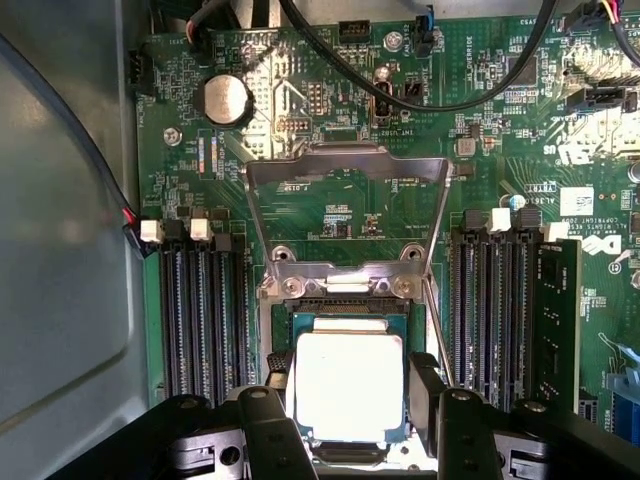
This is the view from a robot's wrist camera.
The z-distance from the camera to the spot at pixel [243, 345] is 17.1 cm.
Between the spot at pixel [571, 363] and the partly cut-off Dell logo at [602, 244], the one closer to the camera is the spot at pixel [571, 363].
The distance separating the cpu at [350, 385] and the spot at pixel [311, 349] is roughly 2.0 cm.
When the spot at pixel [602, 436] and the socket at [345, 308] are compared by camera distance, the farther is the socket at [345, 308].
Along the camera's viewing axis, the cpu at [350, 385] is 14.8 cm out.
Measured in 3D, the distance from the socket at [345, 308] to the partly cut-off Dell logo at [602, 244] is 10.9 cm.
